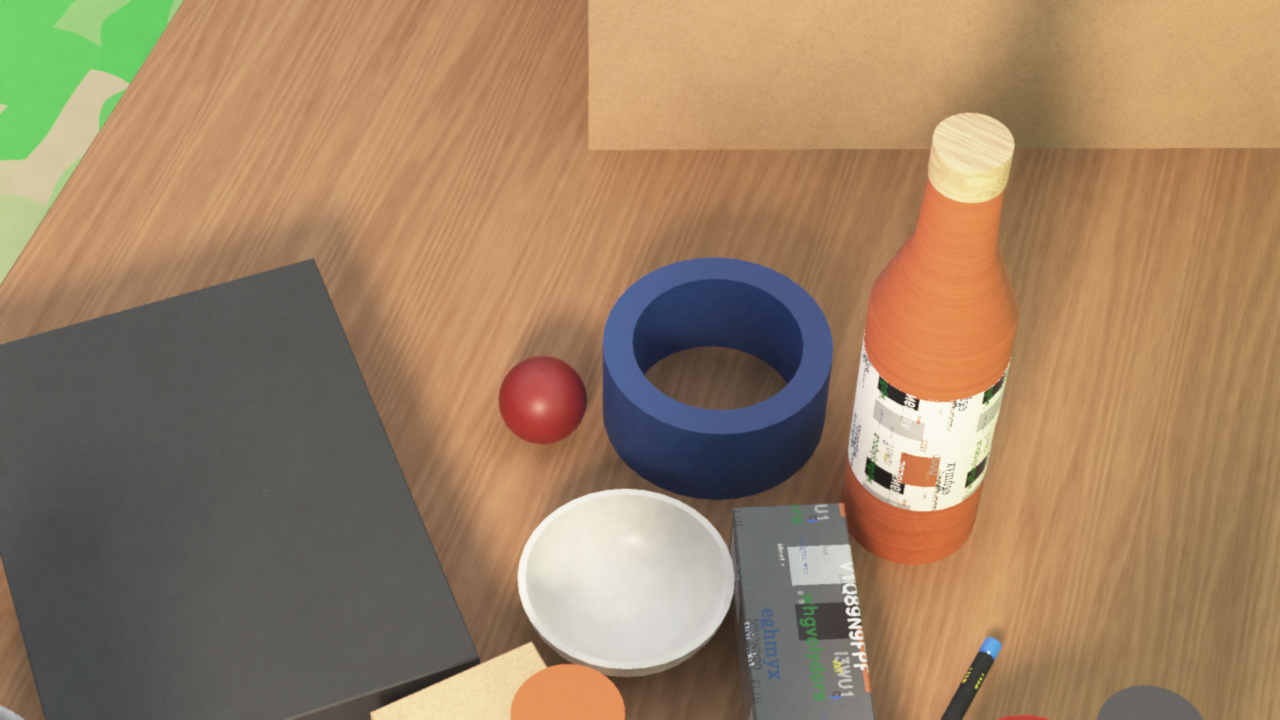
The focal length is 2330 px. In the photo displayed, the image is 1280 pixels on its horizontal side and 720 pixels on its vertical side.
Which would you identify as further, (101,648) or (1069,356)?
(1069,356)

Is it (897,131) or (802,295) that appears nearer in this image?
(802,295)

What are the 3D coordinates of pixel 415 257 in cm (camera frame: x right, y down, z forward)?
(-10.9, -5.0, 112.9)

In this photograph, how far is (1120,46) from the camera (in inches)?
44.47

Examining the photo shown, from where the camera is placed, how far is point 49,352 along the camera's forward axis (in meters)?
1.029

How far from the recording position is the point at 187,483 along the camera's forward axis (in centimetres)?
98.5

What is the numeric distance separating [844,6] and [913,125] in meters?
0.089

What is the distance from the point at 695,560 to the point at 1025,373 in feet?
0.643

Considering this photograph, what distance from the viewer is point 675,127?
1166 mm

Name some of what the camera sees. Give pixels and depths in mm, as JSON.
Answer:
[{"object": "bowl", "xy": [626, 581], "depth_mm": 1006}, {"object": "ball", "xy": [542, 400], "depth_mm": 1029}]

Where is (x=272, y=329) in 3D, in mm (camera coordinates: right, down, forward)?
(-164, -14, 1039)

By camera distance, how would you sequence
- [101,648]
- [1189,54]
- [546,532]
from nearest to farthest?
[101,648] < [546,532] < [1189,54]

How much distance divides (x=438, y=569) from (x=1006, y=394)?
0.949 feet

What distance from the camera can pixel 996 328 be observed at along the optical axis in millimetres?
912

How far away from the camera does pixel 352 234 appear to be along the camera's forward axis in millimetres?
1138

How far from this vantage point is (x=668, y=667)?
957 mm

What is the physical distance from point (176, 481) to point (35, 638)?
9.1 cm

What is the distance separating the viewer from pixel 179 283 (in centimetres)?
111.6
